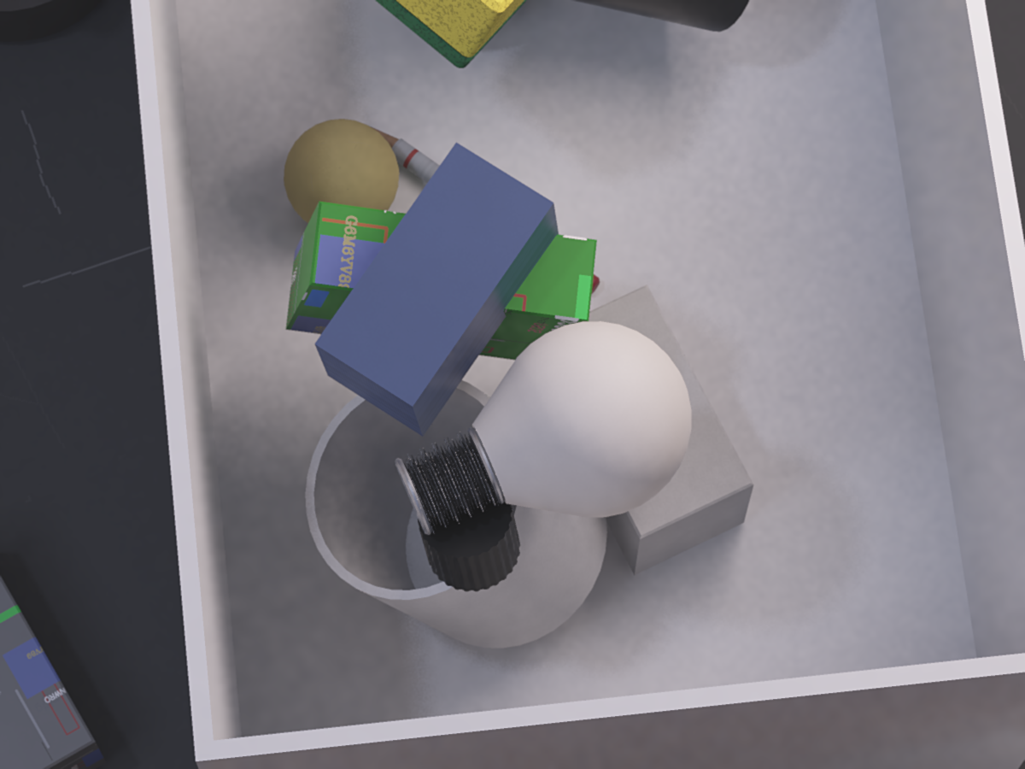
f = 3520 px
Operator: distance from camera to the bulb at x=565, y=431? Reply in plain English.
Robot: Around 1036 millimeters.
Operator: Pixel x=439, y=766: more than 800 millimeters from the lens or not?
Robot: yes
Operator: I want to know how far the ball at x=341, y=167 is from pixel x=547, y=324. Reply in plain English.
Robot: Best guess: 130 millimeters.
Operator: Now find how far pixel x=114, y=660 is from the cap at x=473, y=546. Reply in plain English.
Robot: Best guess: 181 millimeters.
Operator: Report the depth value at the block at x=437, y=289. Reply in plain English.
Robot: Maybe 1064 millimeters.
